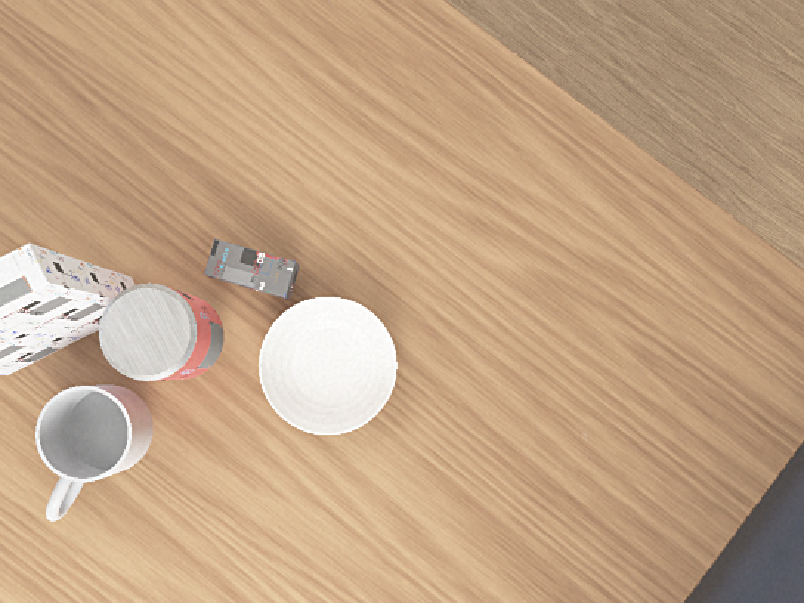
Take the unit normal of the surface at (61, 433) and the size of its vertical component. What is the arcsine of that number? around 2 degrees
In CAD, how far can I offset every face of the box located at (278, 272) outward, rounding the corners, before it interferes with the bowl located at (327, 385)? around 1.0 centimetres
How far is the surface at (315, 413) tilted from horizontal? around 38 degrees
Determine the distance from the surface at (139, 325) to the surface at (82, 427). around 15.8 centimetres
